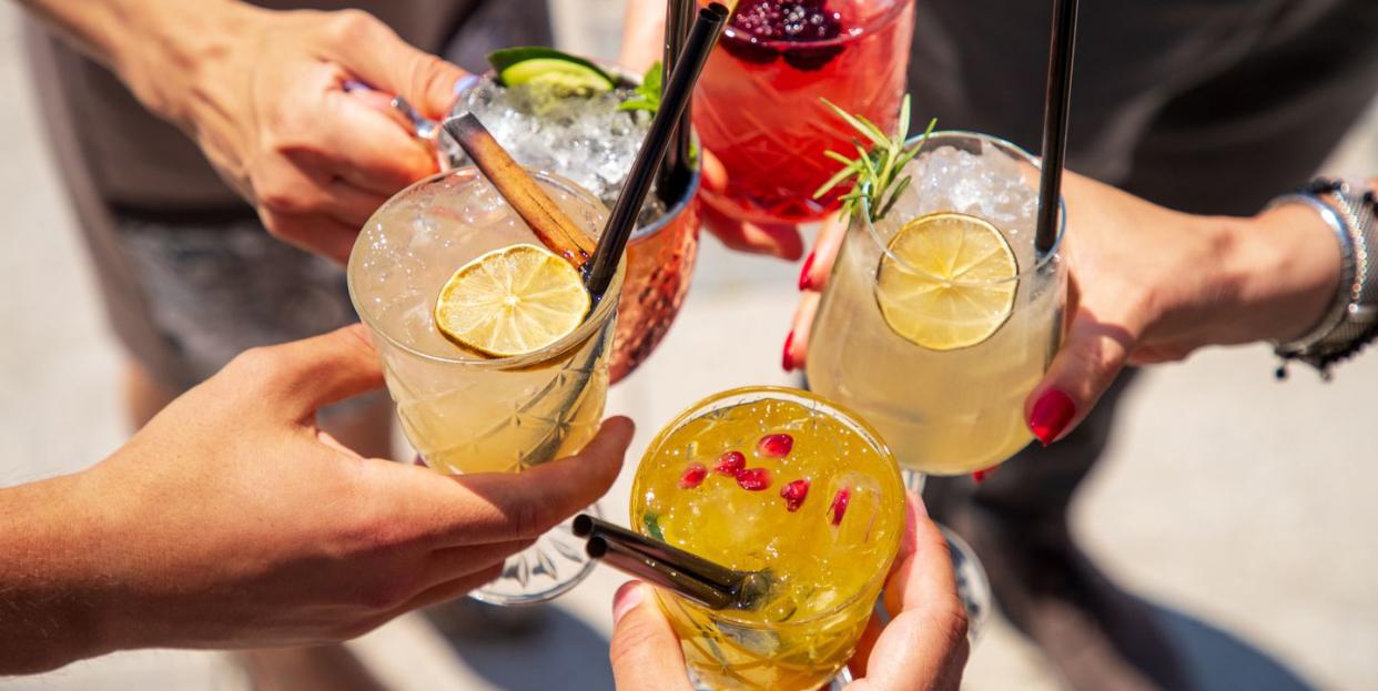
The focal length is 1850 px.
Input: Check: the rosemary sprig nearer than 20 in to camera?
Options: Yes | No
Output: No
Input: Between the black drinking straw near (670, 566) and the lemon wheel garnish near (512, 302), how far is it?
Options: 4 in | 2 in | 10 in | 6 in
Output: 4 in
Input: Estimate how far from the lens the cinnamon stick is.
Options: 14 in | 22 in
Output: 22 in
